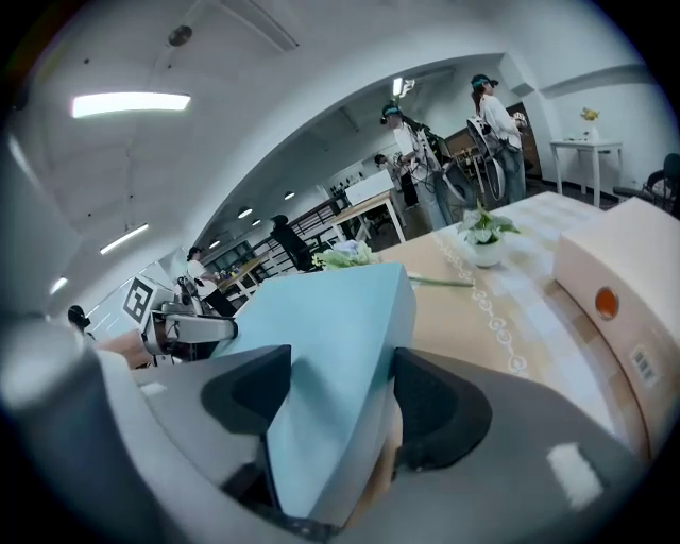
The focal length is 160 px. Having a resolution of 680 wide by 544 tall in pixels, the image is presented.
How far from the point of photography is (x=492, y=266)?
19.6 cm

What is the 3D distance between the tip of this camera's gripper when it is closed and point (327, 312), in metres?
0.02

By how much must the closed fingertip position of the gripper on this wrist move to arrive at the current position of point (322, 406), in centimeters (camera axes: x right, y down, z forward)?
(-0.4, 2.3, -3.4)

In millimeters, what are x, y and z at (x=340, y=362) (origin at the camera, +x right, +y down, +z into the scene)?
(-1, 54, 86)

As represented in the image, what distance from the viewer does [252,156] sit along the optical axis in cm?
208.6

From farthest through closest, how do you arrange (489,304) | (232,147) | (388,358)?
(232,147)
(489,304)
(388,358)

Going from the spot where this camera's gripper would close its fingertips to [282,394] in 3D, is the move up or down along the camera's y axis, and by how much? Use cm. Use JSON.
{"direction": "down", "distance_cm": 2.0}

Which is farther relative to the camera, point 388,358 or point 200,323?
point 200,323

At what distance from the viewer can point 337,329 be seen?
99 mm

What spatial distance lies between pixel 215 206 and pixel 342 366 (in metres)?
4.06

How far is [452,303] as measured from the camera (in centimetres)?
19.3

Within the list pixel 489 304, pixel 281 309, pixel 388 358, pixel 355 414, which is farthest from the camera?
pixel 489 304

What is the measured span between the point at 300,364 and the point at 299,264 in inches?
79.68

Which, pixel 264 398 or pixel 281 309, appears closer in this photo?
pixel 264 398

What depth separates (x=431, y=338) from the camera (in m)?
0.17

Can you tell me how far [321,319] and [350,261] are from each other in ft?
0.72

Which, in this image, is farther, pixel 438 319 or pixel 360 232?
pixel 360 232

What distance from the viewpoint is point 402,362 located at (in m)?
0.08

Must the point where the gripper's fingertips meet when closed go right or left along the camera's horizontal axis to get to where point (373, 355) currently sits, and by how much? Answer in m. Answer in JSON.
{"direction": "right", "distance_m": 0.024}

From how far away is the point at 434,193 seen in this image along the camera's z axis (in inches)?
59.90

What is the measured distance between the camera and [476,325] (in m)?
0.15

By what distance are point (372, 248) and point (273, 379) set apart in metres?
2.60

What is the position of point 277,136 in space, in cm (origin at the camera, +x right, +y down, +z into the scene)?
(-95.1, -195.2, 186.6)

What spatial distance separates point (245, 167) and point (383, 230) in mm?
2787

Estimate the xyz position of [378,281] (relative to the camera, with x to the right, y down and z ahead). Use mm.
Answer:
(25, 8, 108)

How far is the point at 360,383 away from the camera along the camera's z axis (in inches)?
2.90

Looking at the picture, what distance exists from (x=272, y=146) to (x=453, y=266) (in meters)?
2.81
